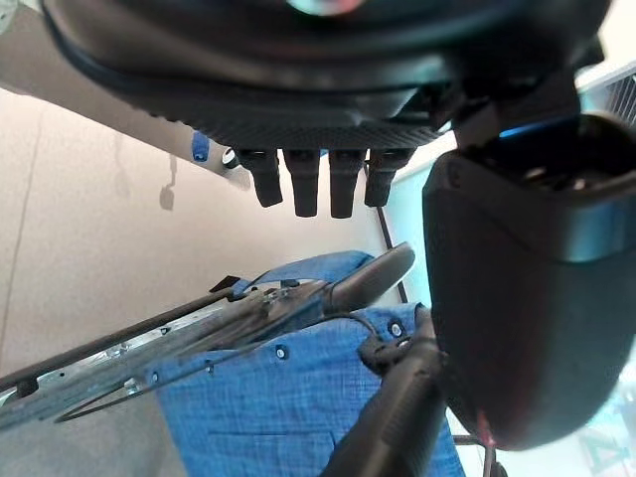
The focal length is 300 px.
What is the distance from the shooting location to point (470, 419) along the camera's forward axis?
7.9cm

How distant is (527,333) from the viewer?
5.7 cm

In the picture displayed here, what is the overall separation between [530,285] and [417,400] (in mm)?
70

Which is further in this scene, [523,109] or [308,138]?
[308,138]

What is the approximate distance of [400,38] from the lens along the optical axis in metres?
0.044

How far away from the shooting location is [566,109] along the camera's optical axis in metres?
0.048

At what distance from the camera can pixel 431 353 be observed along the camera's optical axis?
5.08 inches

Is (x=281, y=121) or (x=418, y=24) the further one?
(x=281, y=121)

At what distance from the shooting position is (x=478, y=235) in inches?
2.36

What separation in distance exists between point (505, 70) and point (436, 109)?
0.047 ft

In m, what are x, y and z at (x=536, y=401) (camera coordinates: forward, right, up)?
(0.061, 0.041, -0.031)

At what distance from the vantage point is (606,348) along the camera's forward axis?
47 millimetres

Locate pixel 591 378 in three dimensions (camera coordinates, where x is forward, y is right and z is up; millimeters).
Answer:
(53, 46, -23)

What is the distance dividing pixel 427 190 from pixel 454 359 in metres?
0.043

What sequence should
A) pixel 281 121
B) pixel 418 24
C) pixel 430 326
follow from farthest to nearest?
1. pixel 430 326
2. pixel 281 121
3. pixel 418 24

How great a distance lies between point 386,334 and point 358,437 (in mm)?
141

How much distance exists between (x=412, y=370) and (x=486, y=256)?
75mm

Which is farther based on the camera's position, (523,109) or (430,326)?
(430,326)

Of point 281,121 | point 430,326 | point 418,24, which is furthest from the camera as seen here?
point 430,326

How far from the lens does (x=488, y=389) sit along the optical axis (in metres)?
0.069

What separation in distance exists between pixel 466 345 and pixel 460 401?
2.1 centimetres

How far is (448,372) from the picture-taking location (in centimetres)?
8.0

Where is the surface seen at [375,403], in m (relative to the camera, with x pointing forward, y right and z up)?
(0.110, 0.015, -0.057)
